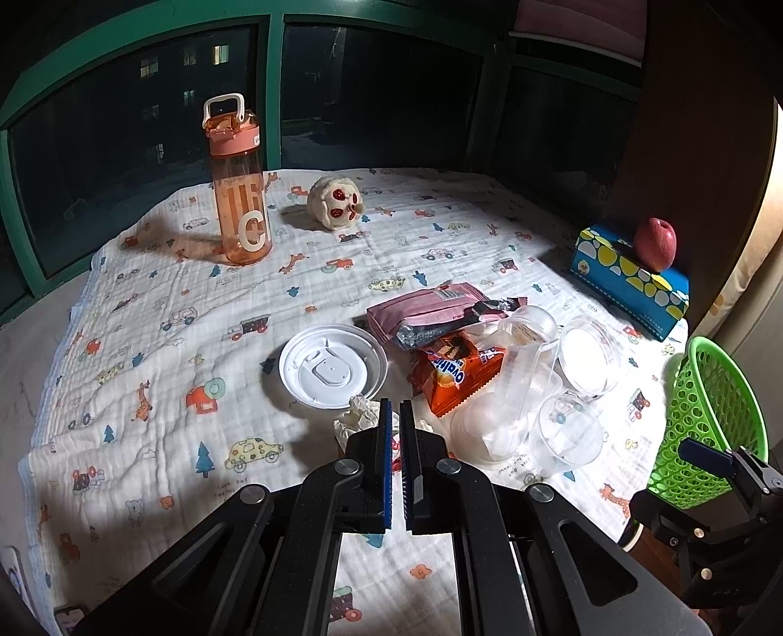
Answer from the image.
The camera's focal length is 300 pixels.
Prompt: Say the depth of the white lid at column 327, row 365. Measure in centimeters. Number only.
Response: 27

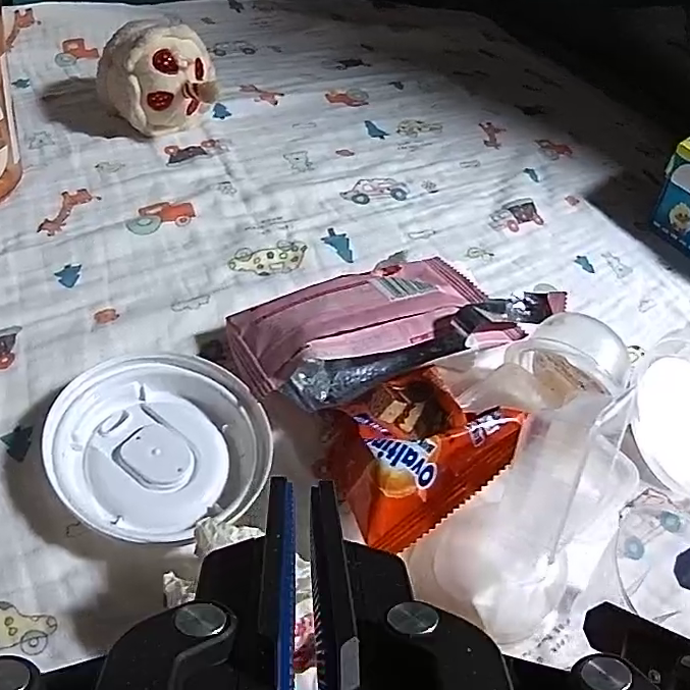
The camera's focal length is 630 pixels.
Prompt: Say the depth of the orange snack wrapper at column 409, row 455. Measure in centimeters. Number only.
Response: 22

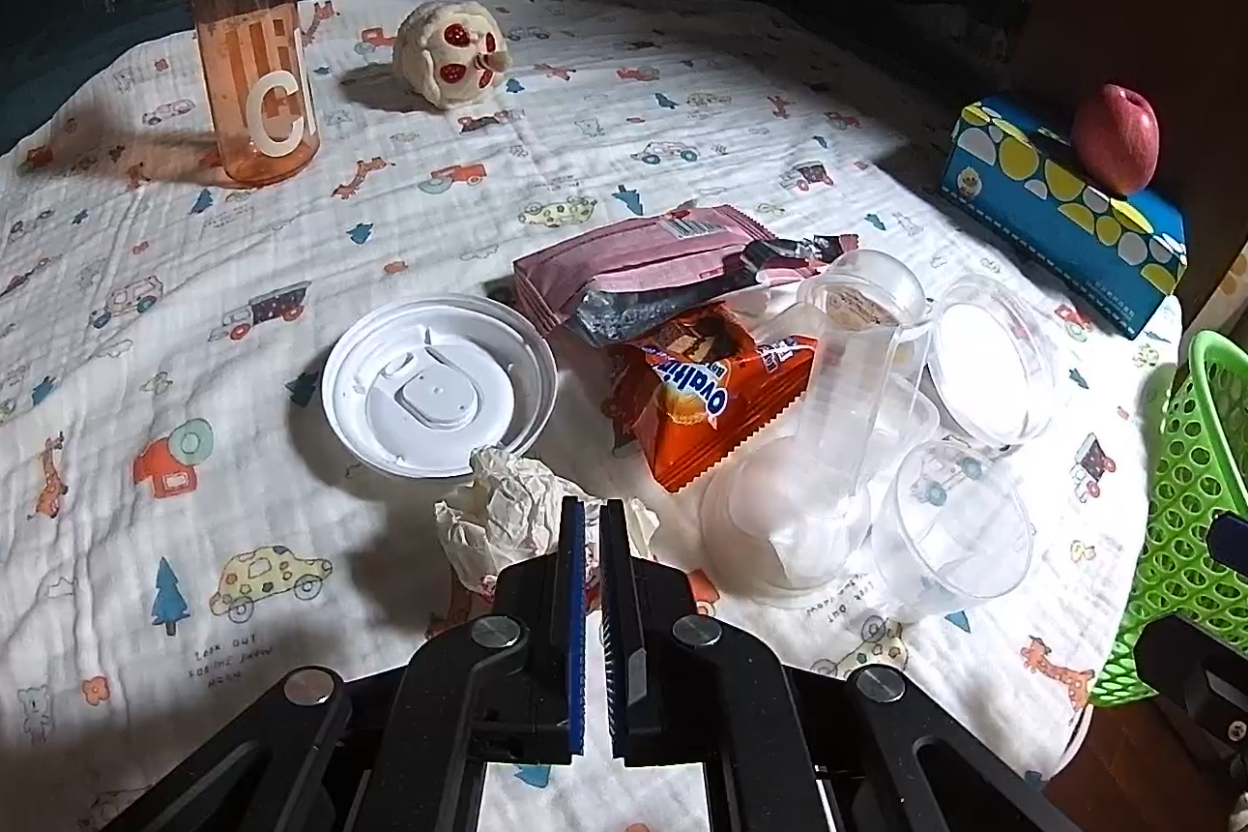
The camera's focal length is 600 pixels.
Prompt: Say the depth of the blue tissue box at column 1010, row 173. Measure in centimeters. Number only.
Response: 36

